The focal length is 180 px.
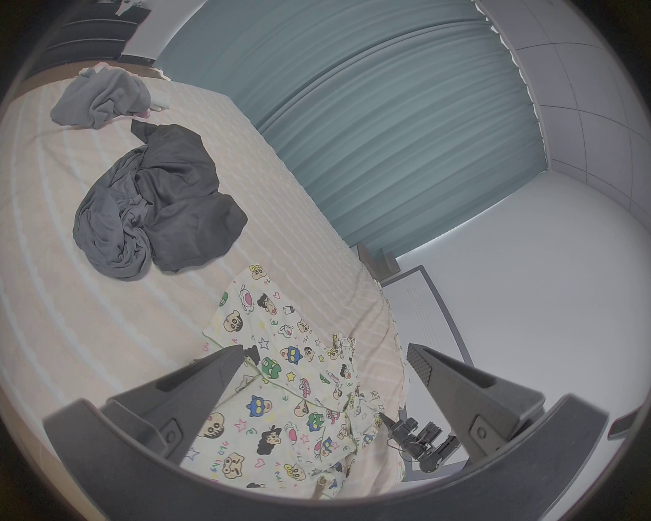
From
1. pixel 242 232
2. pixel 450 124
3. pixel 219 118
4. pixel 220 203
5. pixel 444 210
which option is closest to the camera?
pixel 220 203

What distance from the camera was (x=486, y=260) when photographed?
106.2 cm

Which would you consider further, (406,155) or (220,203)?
(406,155)

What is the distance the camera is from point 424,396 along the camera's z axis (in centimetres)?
73.0

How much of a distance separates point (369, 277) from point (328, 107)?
1.363m

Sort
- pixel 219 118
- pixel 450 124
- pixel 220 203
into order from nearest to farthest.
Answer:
pixel 220 203, pixel 219 118, pixel 450 124

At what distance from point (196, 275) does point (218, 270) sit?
0.185ft

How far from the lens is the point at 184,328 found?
23.6 cm

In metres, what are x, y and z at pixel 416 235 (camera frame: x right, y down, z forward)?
(0.930, -0.252, 1.650)

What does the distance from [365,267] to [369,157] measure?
90.4cm

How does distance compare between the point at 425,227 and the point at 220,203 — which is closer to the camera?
the point at 220,203

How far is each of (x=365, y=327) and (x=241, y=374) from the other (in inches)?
25.27

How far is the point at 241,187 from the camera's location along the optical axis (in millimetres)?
559

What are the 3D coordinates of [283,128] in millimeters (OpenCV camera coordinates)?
(-334, -1061, 1188)

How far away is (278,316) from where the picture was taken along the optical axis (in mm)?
435

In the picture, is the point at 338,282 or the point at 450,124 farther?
the point at 450,124

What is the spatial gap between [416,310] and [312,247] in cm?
92.8

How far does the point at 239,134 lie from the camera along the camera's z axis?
0.723 m

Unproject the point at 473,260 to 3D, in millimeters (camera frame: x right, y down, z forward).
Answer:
(1196, 0, 1150)

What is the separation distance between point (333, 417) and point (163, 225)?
1.898ft

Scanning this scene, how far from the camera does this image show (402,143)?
118.1 centimetres

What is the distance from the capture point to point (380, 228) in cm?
164.3

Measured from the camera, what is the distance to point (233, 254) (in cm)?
40.7
